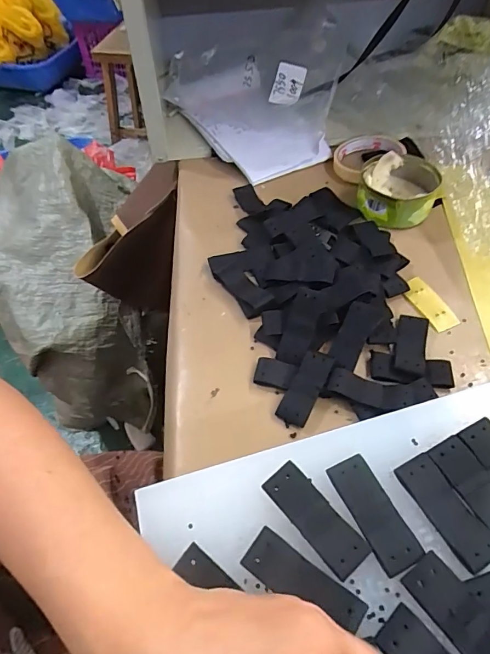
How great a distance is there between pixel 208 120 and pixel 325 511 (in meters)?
0.554

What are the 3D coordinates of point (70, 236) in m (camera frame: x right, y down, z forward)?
(-0.361, -0.188, 0.878)

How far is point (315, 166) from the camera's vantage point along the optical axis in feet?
1.854

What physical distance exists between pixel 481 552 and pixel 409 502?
0.044 metres

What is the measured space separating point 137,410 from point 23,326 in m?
0.289

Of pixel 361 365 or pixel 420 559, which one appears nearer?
pixel 420 559

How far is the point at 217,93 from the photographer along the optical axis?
2.046ft

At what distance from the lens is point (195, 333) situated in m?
0.392

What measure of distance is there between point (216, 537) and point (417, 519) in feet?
0.402

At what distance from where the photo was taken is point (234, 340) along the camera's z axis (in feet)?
1.257

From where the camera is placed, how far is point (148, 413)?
944 millimetres

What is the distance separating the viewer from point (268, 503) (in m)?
0.261

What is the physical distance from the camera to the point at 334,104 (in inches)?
23.66

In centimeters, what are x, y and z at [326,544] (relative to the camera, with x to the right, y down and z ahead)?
(4.7, 12.5, 24.4)

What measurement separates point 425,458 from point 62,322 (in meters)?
0.735

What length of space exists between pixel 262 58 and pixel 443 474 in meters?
0.638

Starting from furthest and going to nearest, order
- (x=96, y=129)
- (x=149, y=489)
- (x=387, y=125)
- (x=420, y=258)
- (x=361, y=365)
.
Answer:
(x=96, y=129) → (x=387, y=125) → (x=420, y=258) → (x=361, y=365) → (x=149, y=489)

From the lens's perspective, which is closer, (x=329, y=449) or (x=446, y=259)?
(x=329, y=449)

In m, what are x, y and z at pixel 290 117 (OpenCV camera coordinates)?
(0.065, -0.299, 0.605)

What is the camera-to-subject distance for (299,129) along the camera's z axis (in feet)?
1.964

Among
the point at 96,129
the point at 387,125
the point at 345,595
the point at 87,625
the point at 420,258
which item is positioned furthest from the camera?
the point at 96,129

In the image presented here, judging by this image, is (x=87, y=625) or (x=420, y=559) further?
(x=420, y=559)

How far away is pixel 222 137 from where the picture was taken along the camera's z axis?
1.924ft
